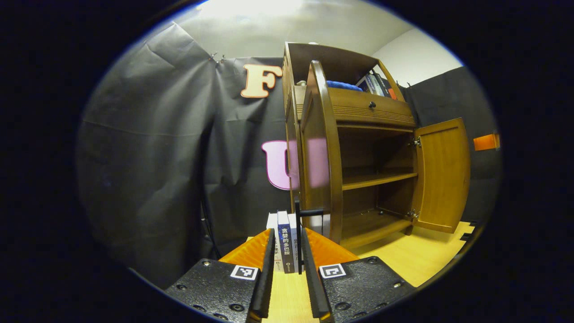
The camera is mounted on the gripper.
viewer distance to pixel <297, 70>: 70 cm
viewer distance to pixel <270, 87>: 76 cm
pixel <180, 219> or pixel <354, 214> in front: pixel <180, 219>
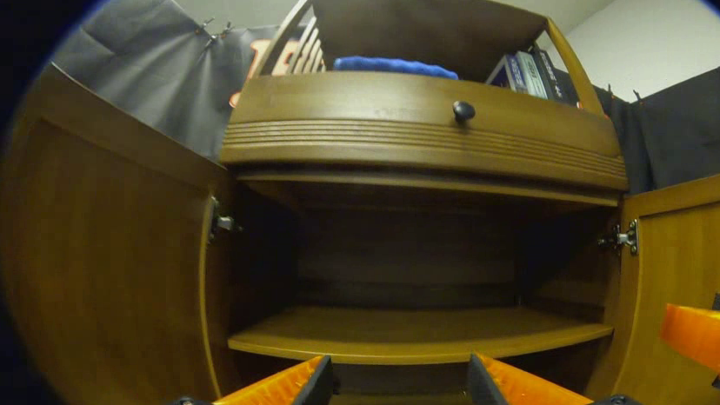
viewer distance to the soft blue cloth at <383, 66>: 34 cm
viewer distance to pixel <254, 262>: 38 cm
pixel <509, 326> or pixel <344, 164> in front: pixel <344, 164>
